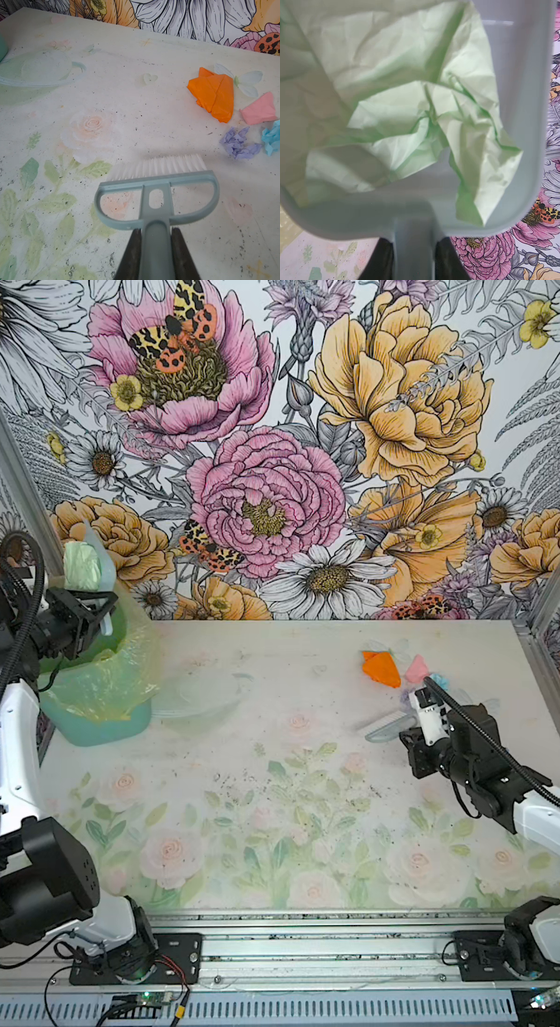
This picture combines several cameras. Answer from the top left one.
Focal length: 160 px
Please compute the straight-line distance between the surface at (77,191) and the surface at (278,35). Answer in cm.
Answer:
Roughly 51.2 centimeters.
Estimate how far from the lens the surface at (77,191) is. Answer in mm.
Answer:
About 253 millimeters.
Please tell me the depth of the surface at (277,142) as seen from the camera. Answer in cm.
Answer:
Maybe 22.3 centimeters.
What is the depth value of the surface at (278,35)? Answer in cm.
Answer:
About 33.5 centimeters.
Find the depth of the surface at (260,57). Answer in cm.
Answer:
Looks like 34.8 centimeters.
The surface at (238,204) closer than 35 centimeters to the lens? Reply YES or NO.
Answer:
YES.
